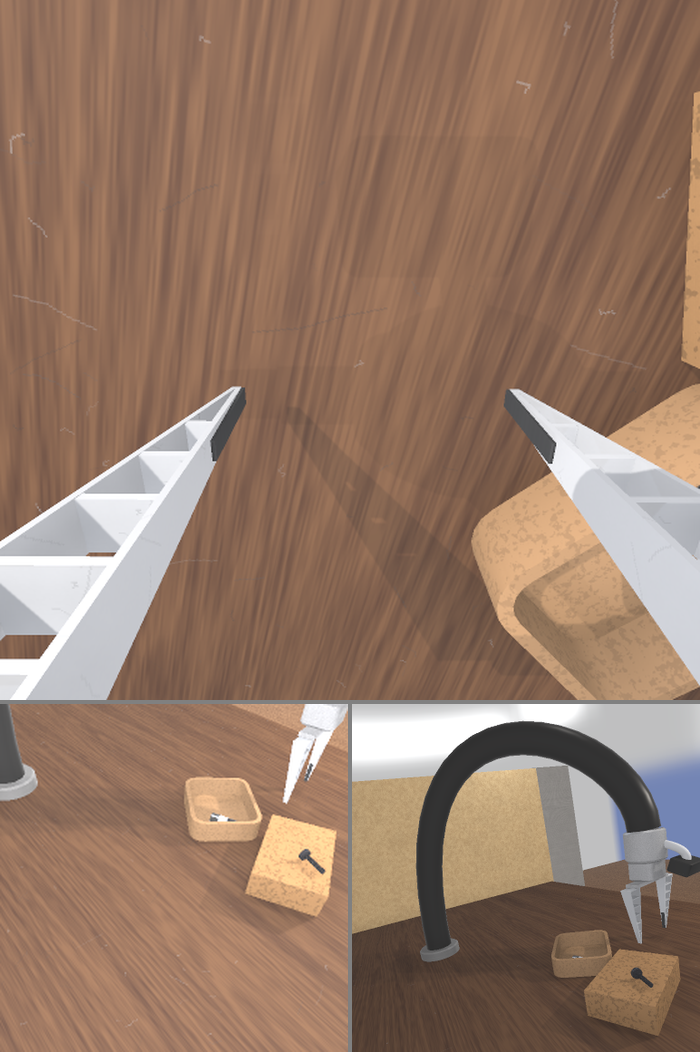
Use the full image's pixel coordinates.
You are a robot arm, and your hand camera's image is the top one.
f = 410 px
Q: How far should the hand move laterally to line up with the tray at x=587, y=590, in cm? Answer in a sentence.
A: Taken left-right from the claw, the tray at x=587, y=590 is located 10.1 cm to the right.
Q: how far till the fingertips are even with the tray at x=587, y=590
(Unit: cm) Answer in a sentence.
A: Along where the gripper points, the separation between its tips and the tray at x=587, y=590 is 1.9 cm.
